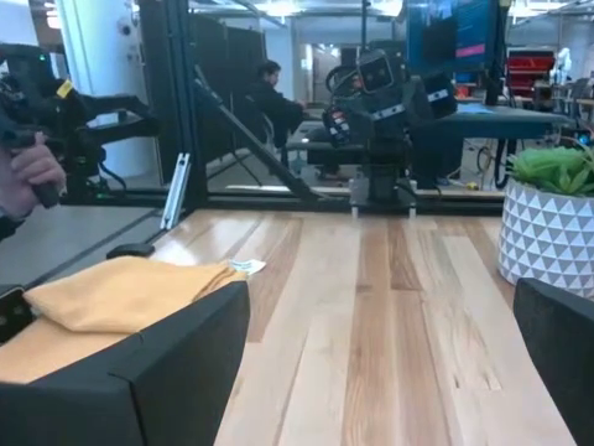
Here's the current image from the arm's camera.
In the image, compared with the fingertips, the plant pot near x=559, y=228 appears higher.
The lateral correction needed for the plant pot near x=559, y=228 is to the right.
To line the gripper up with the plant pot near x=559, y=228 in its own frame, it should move 22 centimeters right and 10 centimeters down.
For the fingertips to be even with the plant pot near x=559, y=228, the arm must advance 32 centimeters.
